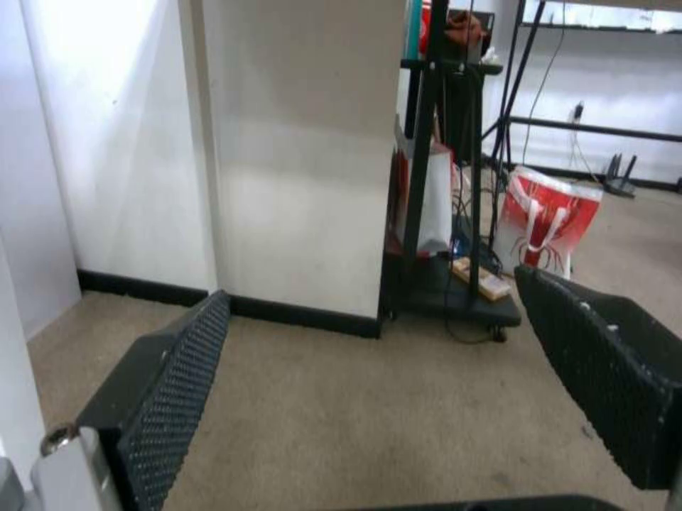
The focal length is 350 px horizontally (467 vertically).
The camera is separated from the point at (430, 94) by 0.864 m.
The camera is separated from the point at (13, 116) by 0.767 m.
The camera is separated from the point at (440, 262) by 1.173 m.
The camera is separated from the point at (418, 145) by 0.912 m.
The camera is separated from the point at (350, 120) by 0.796 m.
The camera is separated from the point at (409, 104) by 1.146 m.
